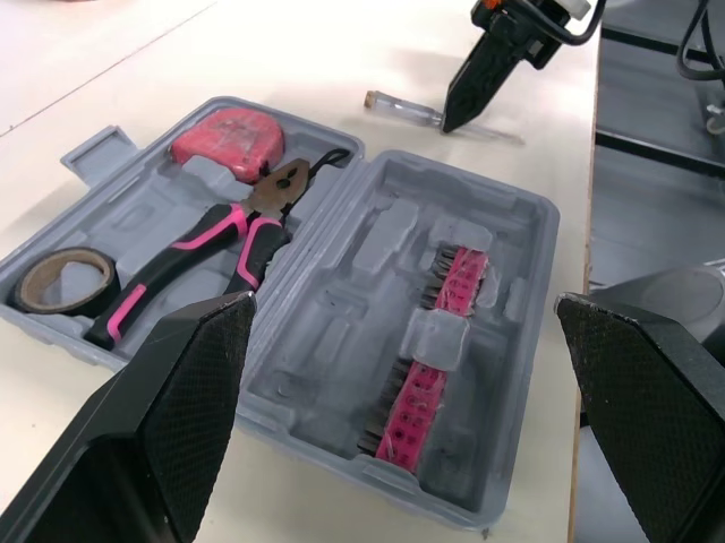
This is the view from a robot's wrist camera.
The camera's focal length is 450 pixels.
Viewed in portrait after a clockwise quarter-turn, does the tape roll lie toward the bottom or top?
top
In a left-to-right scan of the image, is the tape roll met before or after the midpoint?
before
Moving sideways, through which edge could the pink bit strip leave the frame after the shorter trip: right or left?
left
